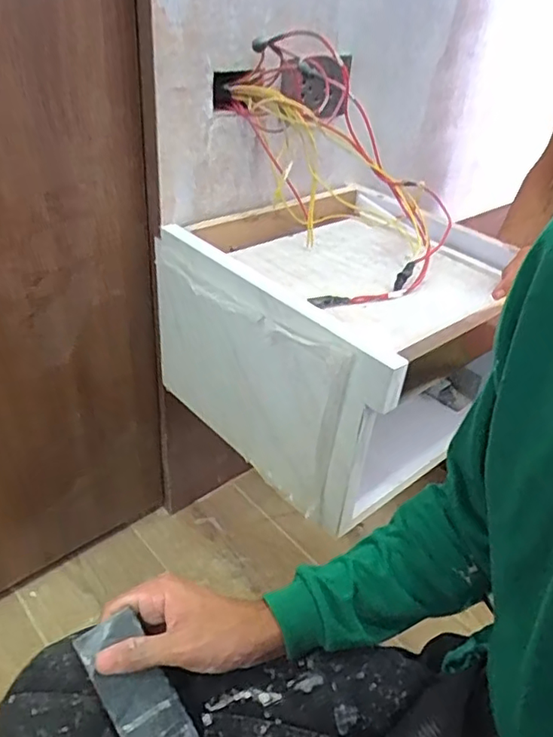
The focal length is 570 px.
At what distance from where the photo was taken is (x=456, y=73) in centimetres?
87.9

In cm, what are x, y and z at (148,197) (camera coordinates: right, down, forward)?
(-15.1, -20.2, 67.2)

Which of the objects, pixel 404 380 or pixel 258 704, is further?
pixel 404 380

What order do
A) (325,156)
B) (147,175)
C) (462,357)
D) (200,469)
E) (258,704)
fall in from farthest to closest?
(200,469)
(325,156)
(147,175)
(462,357)
(258,704)

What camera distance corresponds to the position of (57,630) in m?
0.829

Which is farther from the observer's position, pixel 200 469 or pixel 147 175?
pixel 200 469

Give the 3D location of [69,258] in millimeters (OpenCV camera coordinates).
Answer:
(-241, -129, 665)

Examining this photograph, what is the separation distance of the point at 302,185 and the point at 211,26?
23.4 cm

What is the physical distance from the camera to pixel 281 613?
455 millimetres

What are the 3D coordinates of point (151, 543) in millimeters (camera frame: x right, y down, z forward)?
(-216, 303, 987)

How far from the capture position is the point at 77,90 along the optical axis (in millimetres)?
558

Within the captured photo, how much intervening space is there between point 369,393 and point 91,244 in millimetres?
383

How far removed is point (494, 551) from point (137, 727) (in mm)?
285

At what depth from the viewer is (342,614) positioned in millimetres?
456

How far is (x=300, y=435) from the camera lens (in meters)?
0.625

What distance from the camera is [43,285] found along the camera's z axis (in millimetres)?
655

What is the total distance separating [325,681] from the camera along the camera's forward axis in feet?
1.503

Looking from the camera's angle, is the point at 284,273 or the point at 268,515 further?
the point at 268,515

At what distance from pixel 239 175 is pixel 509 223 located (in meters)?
0.427

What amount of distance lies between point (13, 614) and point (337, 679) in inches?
24.21

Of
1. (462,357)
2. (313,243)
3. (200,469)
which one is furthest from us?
(200,469)

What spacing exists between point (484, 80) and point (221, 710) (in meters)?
0.965

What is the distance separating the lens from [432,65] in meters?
0.837
